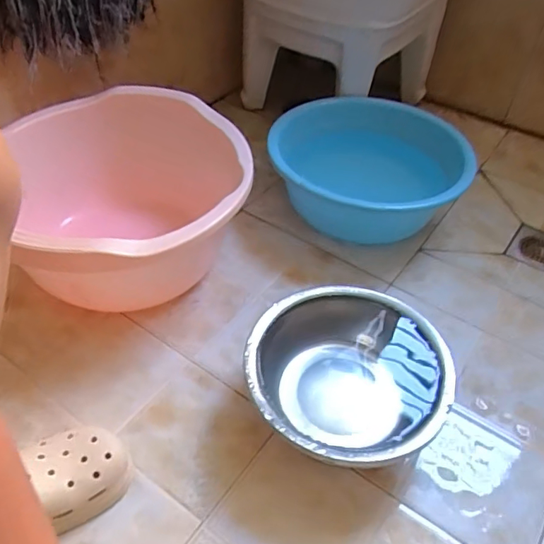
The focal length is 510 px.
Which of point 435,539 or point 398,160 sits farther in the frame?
point 398,160

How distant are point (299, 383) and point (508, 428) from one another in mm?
265

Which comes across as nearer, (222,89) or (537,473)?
(537,473)

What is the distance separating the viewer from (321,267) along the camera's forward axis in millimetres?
793

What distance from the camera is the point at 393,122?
2.892 feet

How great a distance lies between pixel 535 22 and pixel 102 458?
44.05 inches

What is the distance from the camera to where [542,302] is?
799 millimetres

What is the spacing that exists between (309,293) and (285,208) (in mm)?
289

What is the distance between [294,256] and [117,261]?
32.5cm

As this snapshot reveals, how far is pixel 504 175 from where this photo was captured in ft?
3.379

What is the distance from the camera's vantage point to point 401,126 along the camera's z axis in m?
0.880

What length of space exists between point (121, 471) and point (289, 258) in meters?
0.401

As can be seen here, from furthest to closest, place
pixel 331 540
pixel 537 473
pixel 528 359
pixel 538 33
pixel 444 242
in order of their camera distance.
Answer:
pixel 538 33, pixel 444 242, pixel 528 359, pixel 537 473, pixel 331 540

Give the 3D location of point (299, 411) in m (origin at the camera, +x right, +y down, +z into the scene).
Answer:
(0.031, 0.160, 0.589)

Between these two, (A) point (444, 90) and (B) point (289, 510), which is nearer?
(B) point (289, 510)

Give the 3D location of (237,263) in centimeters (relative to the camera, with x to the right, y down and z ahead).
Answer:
(-5.4, -1.4, 79.6)

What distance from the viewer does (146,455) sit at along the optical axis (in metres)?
0.577

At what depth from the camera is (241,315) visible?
0.724 m

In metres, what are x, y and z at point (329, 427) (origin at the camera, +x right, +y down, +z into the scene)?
(0.065, 0.176, 0.579)

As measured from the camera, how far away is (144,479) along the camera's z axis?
0.559 metres

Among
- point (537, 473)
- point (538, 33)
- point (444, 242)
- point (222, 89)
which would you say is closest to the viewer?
point (537, 473)

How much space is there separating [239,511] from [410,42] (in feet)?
2.931

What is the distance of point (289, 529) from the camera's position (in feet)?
1.736
